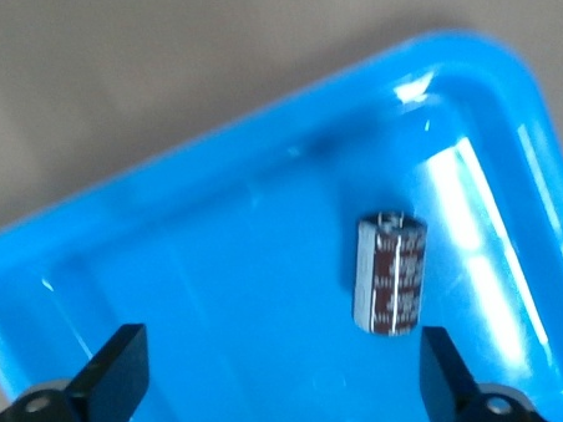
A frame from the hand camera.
Scanning this image right to left, as in Arabic, would you reach the capacitor before or after the centre?
1. before
2. after
1.

Suppose the arm on whichever side of the frame is closer handles the capacitor. Is that the right-side arm?
1. yes
2. no
1.

